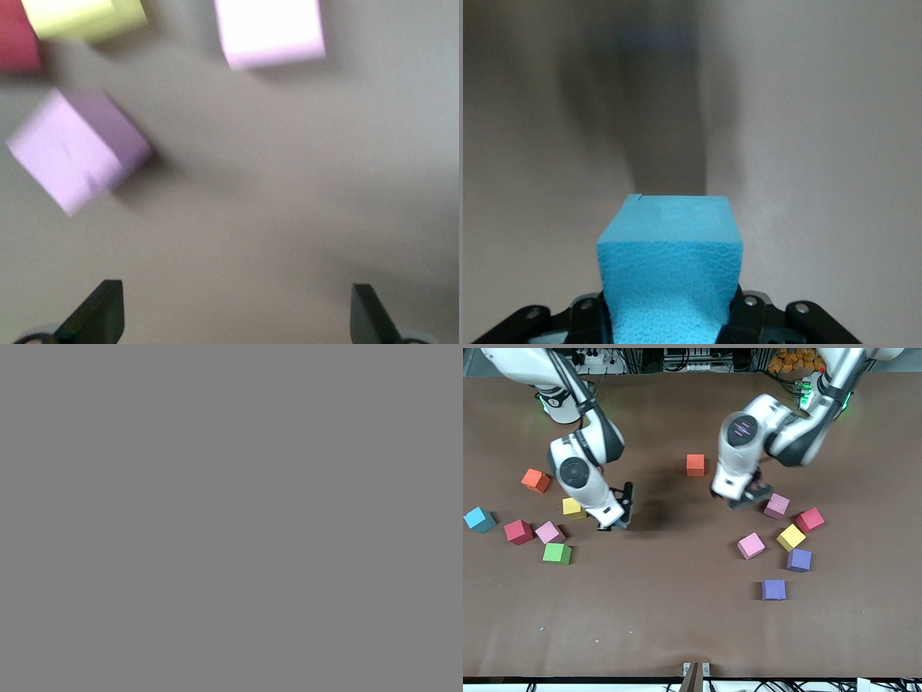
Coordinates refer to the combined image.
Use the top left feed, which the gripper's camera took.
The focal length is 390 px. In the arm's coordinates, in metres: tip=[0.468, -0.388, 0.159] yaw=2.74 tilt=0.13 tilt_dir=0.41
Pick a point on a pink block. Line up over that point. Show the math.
Pink block: at (77, 149)
Where the gripper would land: (267, 195)
Offset right in the image ≈ -0.129 m
Offset up in the image ≈ 0.050 m
Image right, in the arm's axes = (cos(yaw), sin(yaw)) = (cos(2.74), sin(2.74)) = (-0.920, 0.391)
Image up, in the arm's axes = (-sin(yaw), cos(yaw)) = (-0.391, -0.920)
Move = offset right * image right + offset up * image up = -0.129 * (-0.920, 0.391) + 0.050 * (-0.391, -0.920) = (0.099, -0.096) m
New position = tip + move = (0.468, -0.388) + (0.099, -0.096) = (0.567, -0.484) m
Distance to move = sqrt(0.099^2 + (-0.096)^2) = 0.138 m
Already lined up (within 0.02 m)? 0.138 >= 0.02, so no
